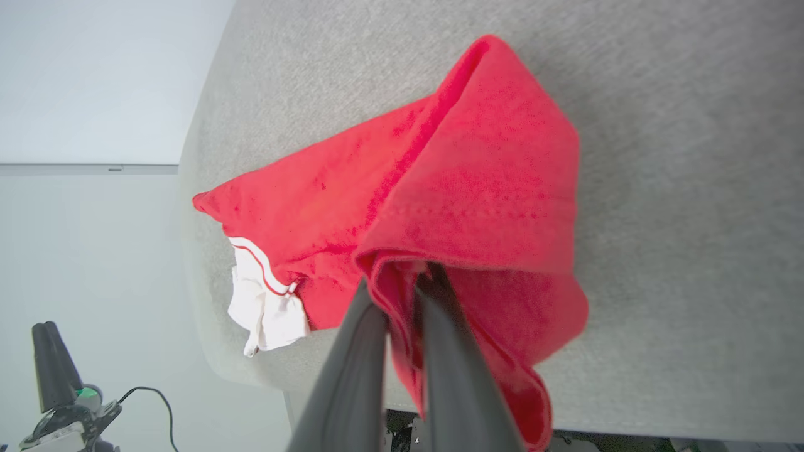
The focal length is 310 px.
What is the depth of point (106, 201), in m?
0.894
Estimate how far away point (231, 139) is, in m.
0.387
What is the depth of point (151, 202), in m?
0.976
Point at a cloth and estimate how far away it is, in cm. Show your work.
Pixel: (266, 309)
Edges: (241, 237), (278, 346)
Size in the image = √((278 - 241)² + (346 - 237)²) = 115 px
Real size ≈ 12.7 cm
Depth = focal length · real size / size in the image = 310 · 12.7 / 115 = 34.2 cm
